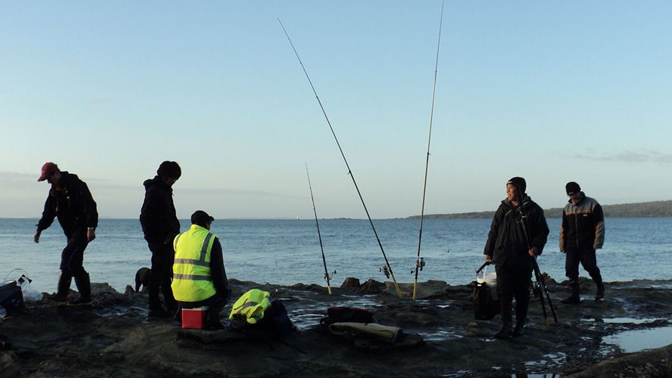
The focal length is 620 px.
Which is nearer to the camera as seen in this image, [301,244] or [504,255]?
[504,255]

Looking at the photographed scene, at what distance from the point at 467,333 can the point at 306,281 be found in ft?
50.4

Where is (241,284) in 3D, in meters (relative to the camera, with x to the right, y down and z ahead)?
(-1.98, 2.02, 13.03)

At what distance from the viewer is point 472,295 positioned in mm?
11205

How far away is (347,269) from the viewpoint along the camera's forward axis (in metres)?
28.0

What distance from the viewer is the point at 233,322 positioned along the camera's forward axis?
6.47 meters

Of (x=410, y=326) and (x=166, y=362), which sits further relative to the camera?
(x=410, y=326)

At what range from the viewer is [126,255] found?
38.5 metres

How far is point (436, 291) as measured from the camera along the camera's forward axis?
40.5ft

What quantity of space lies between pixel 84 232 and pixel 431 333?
4601 mm

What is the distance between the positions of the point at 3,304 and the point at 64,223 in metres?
1.20

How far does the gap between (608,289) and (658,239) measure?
48.0m

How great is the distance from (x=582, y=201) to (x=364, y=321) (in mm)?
5236

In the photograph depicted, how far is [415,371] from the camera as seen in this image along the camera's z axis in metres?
6.04

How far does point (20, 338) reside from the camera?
678 cm

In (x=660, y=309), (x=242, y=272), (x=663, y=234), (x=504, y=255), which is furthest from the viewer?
(x=663, y=234)

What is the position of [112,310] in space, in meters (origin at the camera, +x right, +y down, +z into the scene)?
(-3.05, 1.67, 8.48)

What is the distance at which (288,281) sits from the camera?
2317 cm

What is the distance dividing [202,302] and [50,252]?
36785 millimetres

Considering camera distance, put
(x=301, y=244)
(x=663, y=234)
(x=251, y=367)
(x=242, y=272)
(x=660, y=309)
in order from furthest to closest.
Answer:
(x=663, y=234) → (x=301, y=244) → (x=242, y=272) → (x=660, y=309) → (x=251, y=367)

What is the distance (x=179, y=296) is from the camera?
6.44 metres

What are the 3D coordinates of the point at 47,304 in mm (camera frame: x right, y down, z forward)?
(-3735, 1497, 8045)

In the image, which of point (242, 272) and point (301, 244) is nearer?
point (242, 272)
